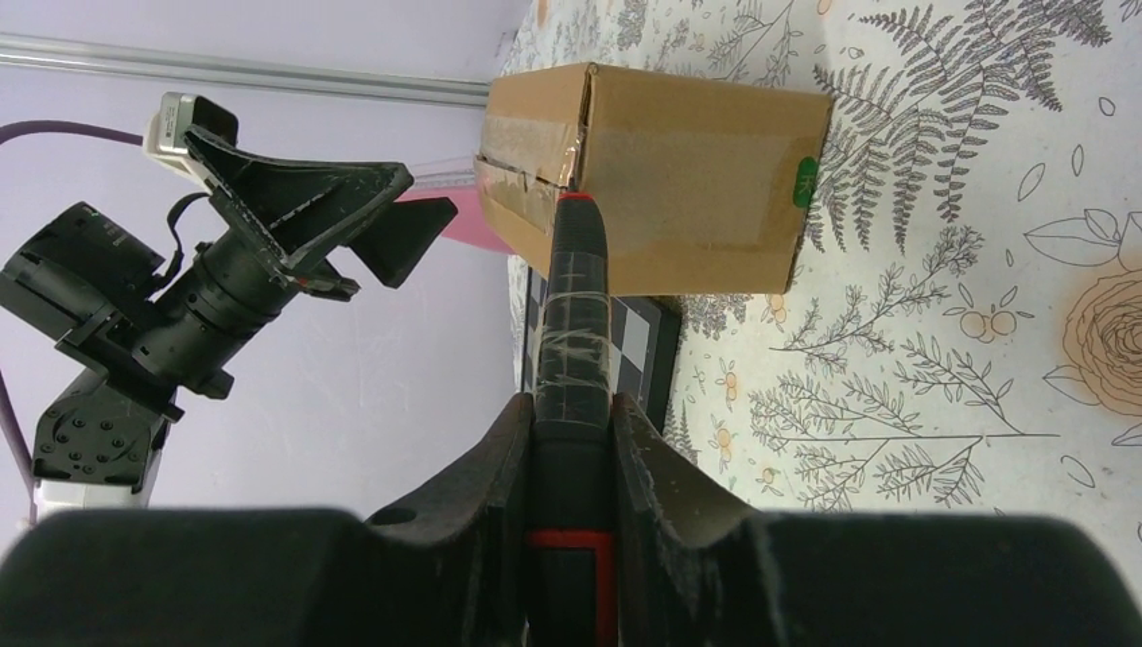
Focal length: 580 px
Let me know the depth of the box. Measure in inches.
9.6
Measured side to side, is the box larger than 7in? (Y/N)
N.
